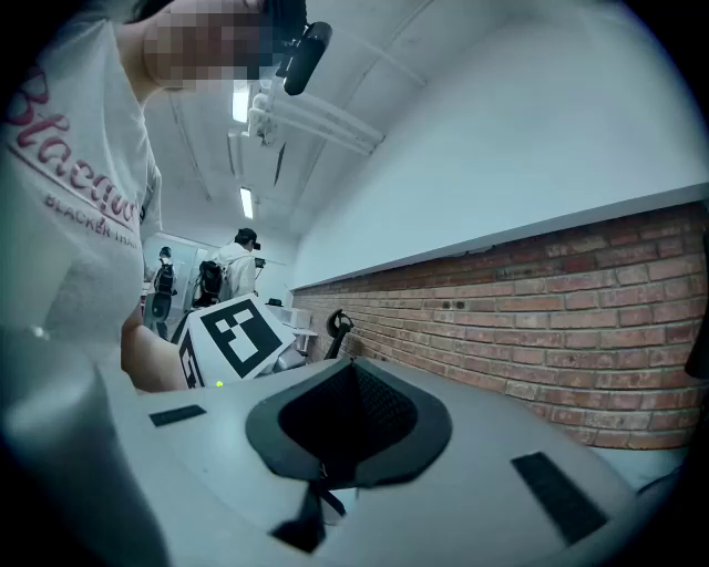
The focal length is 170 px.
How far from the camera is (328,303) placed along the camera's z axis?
2.102m

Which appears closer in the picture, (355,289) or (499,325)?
(499,325)

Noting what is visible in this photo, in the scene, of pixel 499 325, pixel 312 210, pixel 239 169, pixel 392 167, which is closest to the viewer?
pixel 499 325

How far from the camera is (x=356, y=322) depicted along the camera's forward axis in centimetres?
142.9

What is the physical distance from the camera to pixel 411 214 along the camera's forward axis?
928 millimetres

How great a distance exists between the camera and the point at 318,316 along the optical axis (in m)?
2.322

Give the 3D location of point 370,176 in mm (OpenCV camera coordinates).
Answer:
(170, -1063, 1580)

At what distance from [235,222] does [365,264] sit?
4176 mm

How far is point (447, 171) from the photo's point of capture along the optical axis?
0.727 m

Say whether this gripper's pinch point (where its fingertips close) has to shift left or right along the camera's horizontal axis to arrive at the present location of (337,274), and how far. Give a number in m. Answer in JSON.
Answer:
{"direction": "left", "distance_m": 0.164}

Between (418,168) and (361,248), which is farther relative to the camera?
(361,248)

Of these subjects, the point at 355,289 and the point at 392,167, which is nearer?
the point at 392,167

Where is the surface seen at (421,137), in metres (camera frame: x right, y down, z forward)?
(0.494, -1.037, 0.966)

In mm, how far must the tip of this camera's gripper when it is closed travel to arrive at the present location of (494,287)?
723

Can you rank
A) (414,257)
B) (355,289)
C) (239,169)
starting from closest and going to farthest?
1. (414,257)
2. (355,289)
3. (239,169)

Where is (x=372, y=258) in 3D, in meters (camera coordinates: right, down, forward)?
(0.133, -0.146, 1.188)

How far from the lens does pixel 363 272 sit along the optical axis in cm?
138.9

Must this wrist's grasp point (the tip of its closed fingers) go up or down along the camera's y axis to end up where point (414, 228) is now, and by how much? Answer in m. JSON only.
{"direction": "up", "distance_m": 0.332}

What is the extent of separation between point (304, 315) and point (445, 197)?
248.7 cm

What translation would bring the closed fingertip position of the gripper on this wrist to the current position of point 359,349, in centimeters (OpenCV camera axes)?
(4.9, 51.2, 117.4)

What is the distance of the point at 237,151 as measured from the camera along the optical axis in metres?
1.919

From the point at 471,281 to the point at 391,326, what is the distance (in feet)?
1.825

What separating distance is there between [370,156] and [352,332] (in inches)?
77.49

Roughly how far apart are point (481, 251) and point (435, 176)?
19.29 inches

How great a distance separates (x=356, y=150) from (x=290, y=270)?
3334 millimetres

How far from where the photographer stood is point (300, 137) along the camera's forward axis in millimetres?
1867

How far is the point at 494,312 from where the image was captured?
53.1cm
